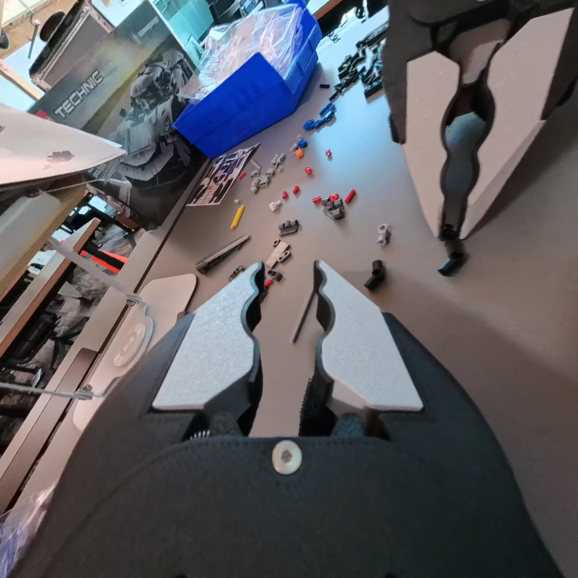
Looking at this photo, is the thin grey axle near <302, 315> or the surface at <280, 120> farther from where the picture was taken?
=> The surface at <280, 120>.
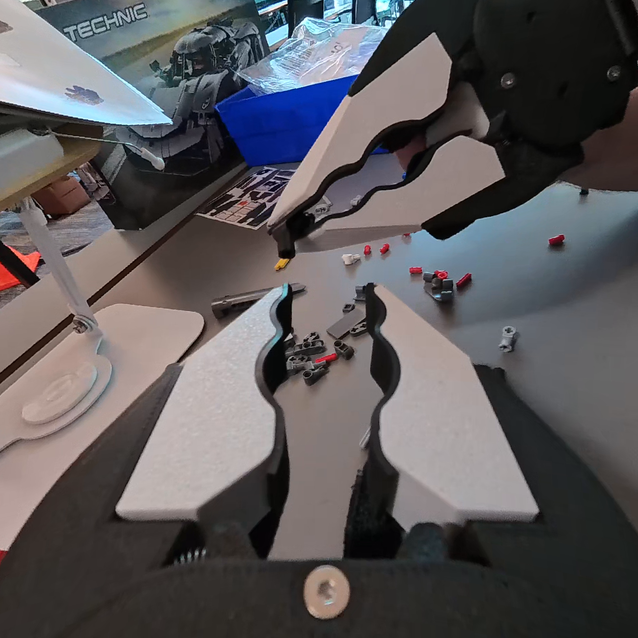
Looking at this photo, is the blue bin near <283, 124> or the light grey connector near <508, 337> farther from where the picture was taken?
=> The blue bin.
